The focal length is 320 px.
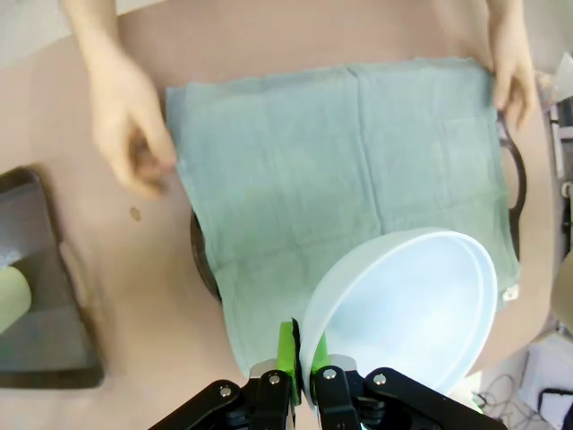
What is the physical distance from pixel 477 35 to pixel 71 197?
61.5 cm

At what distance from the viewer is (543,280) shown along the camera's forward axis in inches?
16.26

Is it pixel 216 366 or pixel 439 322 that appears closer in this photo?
pixel 439 322

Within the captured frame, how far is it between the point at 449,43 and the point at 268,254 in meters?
0.396

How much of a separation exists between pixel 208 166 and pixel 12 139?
0.810ft

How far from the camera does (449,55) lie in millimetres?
382

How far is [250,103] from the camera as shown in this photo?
0.319 metres

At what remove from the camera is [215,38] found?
1.041 ft

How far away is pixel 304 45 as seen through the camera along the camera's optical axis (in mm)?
340

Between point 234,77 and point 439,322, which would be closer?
point 439,322

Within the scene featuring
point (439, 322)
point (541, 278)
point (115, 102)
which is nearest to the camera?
point (439, 322)

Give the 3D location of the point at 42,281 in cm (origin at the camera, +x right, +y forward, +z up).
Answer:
(-28.3, 30.8, -7.1)

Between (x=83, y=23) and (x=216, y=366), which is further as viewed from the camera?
(x=216, y=366)

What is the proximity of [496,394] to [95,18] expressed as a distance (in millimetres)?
2231

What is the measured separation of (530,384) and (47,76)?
2.376 metres

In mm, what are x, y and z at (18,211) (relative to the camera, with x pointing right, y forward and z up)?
(-304, 289, 12)

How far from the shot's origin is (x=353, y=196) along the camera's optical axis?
341 millimetres

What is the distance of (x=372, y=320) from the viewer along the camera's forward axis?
0.563 ft

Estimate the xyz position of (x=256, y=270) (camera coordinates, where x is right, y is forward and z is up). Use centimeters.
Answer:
(-2.6, 34.2, -5.2)

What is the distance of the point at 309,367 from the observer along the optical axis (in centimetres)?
11.0

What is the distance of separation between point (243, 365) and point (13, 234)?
12.55 inches

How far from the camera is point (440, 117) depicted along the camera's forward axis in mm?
350

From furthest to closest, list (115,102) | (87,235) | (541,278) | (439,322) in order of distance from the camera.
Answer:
(541,278), (87,235), (115,102), (439,322)
